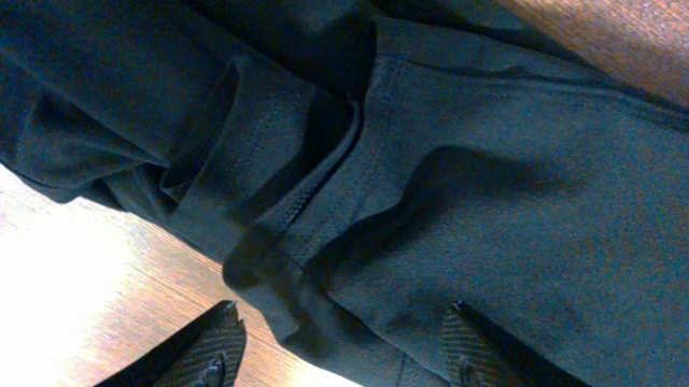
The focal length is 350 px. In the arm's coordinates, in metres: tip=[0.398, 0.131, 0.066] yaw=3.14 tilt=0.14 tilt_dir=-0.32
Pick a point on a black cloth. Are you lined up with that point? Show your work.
Black cloth: pixel (377, 146)
Going straight down, the gripper lands at: (356, 241)
Error right in the image ≈ 0.006 m
Error up in the image ≈ 0.036 m
Image right, in the arm's axes = (cos(yaw), sin(yaw)) = (cos(3.14), sin(3.14)) = (-1.000, 0.002)
Image up, in the arm's axes = (-sin(yaw), cos(yaw)) = (-0.002, -1.000)
Move = error right * image right + error up * image up = 0.006 * (-1.000, 0.002) + 0.036 * (-0.002, -1.000) = (-0.006, -0.036) m
Goal = tip + move = (0.398, 0.131) + (-0.006, -0.036) = (0.392, 0.095) m
Distance to move = sqrt((-0.006)^2 + (-0.036)^2) = 0.036 m
Lined up (within 0.02 m)? 0.036 >= 0.02, so no
